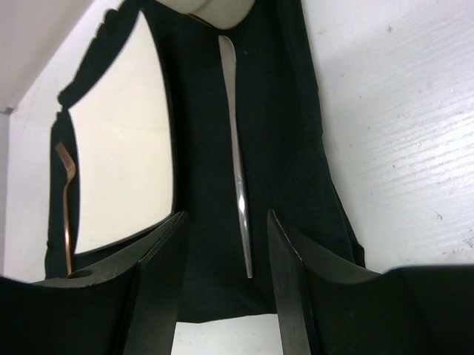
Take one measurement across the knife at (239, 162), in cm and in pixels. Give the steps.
Real size ~ 20.4 cm
Endpoints: (225, 36), (252, 273)
Apparent size = sqrt((252 - 225)**2 + (273 - 36)**2) = 239 px
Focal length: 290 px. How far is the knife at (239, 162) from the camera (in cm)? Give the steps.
Depth = focal length * real size / apparent size = 290 * 20.4 / 239 = 24.8 cm
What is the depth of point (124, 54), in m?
0.330
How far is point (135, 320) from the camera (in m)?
0.074
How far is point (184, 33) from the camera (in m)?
0.297
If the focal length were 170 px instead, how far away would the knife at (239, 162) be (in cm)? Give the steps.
Depth = focal length * real size / apparent size = 170 * 20.4 / 239 = 14.5 cm
